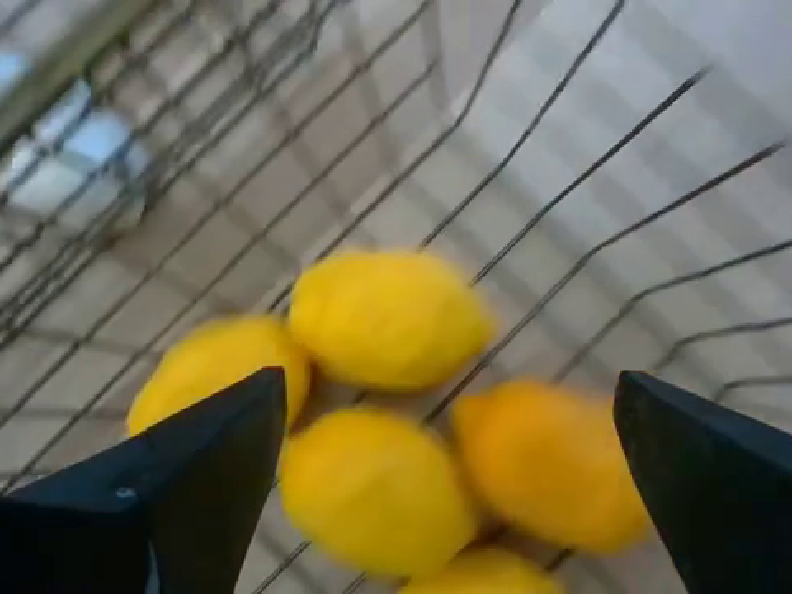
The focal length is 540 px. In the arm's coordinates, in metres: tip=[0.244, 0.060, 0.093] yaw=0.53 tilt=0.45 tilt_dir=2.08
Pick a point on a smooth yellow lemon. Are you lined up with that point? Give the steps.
Smooth yellow lemon: at (485, 570)
Spot straight below the gripper: (416, 382)
Gap right in the image ≈ 0.024 m
Gap up in the image ≈ -0.064 m
Image right, in the arm's axes = (cos(yaw), sin(yaw)) = (cos(0.53), sin(0.53)) = (0.863, 0.506)
Image up, in the arm's axes = (-sin(yaw), cos(yaw)) = (-0.506, 0.863)
Move = gap right · image right + gap up · image up = 0.024 · (0.863, 0.506) + (-0.064) · (-0.506, 0.863) = (0.053, -0.043) m
New position = tip + move = (0.244, 0.060) + (0.053, -0.043) = (0.297, 0.017) m
Length of the move = √(0.053² + (-0.043)²) = 0.068 m
Lined up (within 0.02 m)? 0.068 ≥ 0.02, so no
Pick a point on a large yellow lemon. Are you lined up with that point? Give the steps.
Large yellow lemon: at (543, 461)
Spot straight below the gripper: (416, 382)
Gap right in the image ≈ 0.040 m
Gap up in the image ≈ -0.025 m
Image right, in the arm's axes = (cos(yaw), sin(yaw)) = (cos(0.53), sin(0.53)) = (0.863, 0.506)
Image up, in the arm's axes = (-sin(yaw), cos(yaw)) = (-0.506, 0.863)
Move = gap right · image right + gap up · image up = 0.040 · (0.863, 0.506) + (-0.025) · (-0.506, 0.863) = (0.047, -0.001) m
New position = tip + move = (0.244, 0.060) + (0.047, -0.001) = (0.291, 0.059) m
Length of the move = √(0.047² + (-0.001)²) = 0.047 m
Lined up (within 0.02 m)? 0.047 ≥ 0.02, so no
